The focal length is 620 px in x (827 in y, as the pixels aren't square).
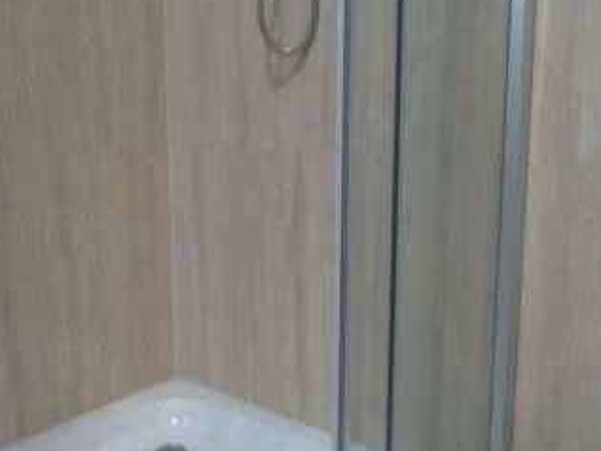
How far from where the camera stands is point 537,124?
3.016 ft

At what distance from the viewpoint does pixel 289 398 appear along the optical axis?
3.935ft

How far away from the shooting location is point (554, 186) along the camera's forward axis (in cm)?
91.2

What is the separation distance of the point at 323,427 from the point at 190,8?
0.69 meters

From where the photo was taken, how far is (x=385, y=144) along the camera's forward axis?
667 millimetres

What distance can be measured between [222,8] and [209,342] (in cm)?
51.5

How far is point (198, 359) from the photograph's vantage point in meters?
1.33

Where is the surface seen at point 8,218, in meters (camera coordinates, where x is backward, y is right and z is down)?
(-1.083, -0.516, -0.008)

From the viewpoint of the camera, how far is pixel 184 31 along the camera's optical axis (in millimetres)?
1291

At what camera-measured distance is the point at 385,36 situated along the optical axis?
2.152 ft

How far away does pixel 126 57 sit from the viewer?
125.9 centimetres

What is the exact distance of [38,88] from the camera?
111.8 cm

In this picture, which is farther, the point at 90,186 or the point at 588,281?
the point at 90,186

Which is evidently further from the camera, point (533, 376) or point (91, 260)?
point (91, 260)

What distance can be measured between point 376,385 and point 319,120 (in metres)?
0.51

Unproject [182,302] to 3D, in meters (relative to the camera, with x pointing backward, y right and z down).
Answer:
(-1.344, -0.256, 0.128)

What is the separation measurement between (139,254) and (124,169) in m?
0.14

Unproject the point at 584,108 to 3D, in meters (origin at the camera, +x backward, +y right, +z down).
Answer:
(-0.882, 0.406, -0.123)

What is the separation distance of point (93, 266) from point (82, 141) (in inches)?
7.28

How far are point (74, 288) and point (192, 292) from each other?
0.817 ft
